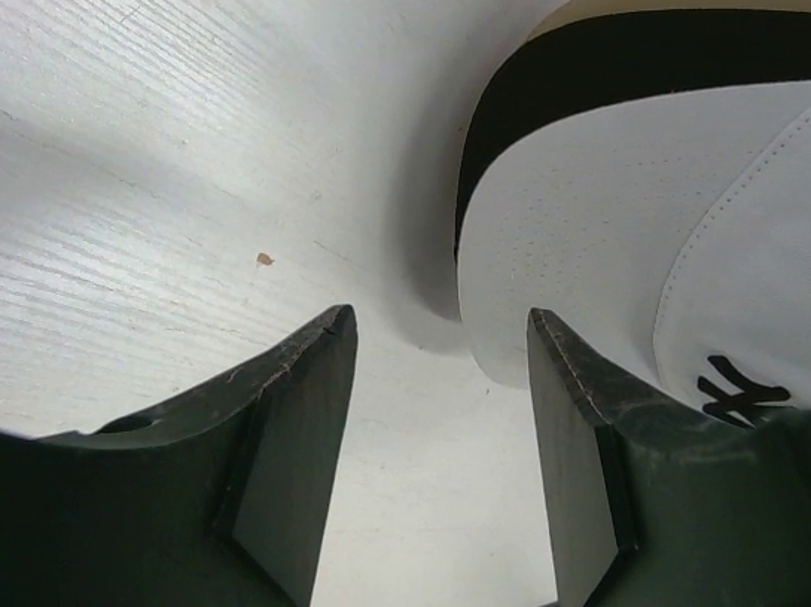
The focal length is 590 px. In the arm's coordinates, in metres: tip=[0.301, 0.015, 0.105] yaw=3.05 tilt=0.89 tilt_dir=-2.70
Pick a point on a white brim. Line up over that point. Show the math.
White brim: pixel (621, 213)
Where the gripper would land: (262, 223)
Gap right in the picture ≈ 0.088 m
Gap up in the picture ≈ 0.002 m
Picture right, in the arm's axes = (cos(yaw), sin(yaw)) = (cos(3.05), sin(3.05)) = (-0.996, 0.091)
Picture up, in the arm's axes = (-sin(yaw), cos(yaw)) = (-0.091, -0.996)
Move = gap right * picture right + gap up * picture up = 0.088 * (-0.996, 0.091) + 0.002 * (-0.091, -0.996) = (-0.088, 0.006) m
New position = tip + move = (0.301, 0.015) + (-0.088, 0.006) = (0.213, 0.021) m
Distance to move = sqrt((-0.088)^2 + 0.006^2) = 0.088 m
Lined up already (within 0.02 m)? 0.088 >= 0.02, so no
